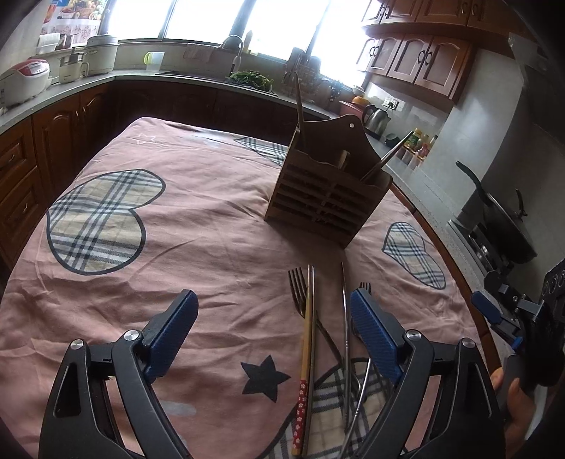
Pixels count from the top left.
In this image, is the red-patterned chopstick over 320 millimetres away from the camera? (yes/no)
no

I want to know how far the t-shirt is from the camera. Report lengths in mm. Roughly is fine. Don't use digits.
no t-shirt in view

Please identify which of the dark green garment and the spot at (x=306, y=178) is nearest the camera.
not in the image

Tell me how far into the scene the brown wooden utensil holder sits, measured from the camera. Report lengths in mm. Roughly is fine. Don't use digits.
two hundred eighty-nine millimetres

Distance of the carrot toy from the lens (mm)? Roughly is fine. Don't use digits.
not in this picture

